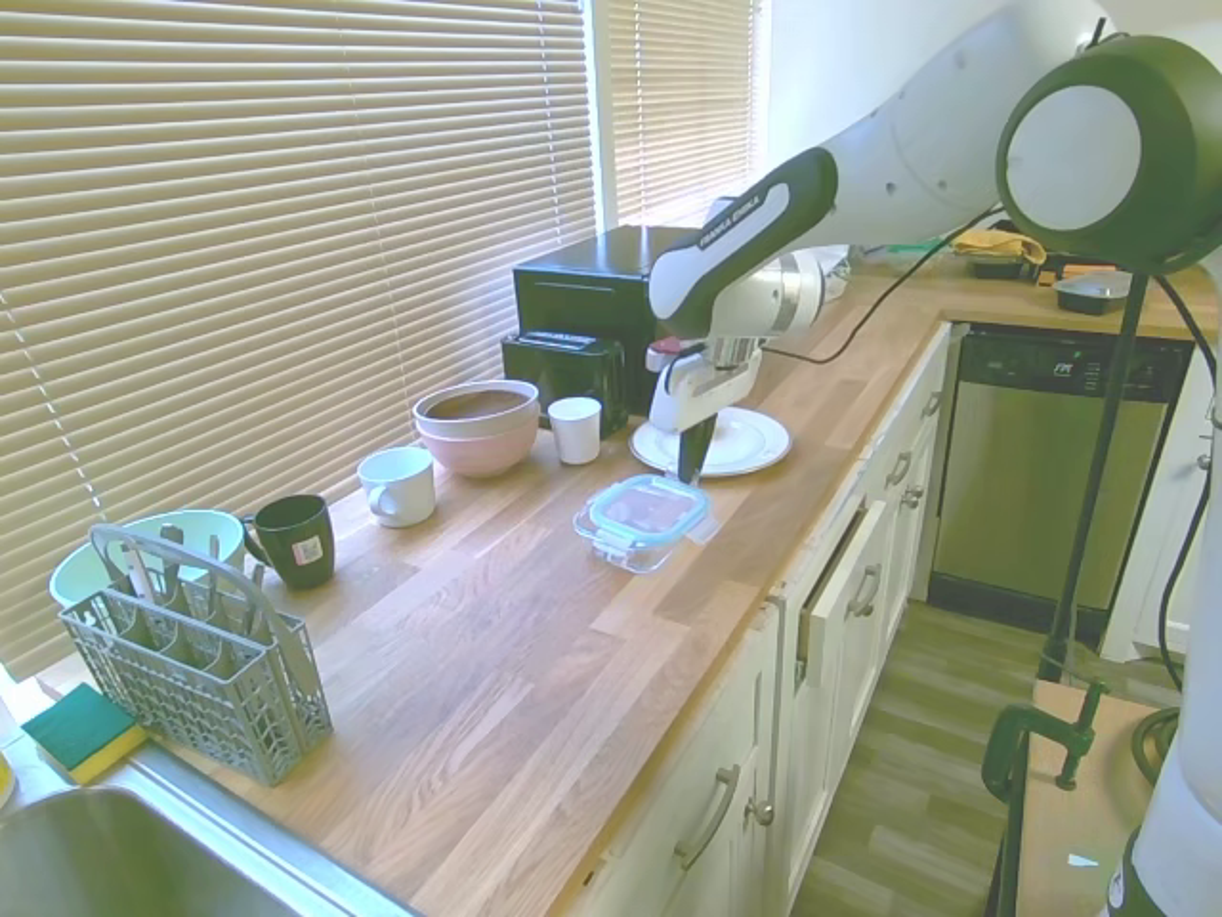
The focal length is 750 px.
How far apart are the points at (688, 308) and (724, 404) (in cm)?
24.9
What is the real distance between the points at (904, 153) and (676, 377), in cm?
35.6
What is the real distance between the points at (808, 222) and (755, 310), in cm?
15.4
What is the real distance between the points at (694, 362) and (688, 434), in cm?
11.2
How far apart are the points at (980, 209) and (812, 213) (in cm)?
11.4
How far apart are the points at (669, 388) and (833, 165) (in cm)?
32.2
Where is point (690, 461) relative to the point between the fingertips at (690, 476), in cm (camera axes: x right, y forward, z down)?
-0.2, -2.4, -2.0
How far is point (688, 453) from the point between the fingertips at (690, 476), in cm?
4.1
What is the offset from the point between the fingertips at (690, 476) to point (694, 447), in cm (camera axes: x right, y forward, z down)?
0.1, -3.9, -3.6
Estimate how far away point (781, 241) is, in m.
0.595
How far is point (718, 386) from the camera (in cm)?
89.4
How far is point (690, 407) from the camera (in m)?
0.854
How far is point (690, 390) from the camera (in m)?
0.837
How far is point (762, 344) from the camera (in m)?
0.913
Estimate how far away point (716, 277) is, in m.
0.658
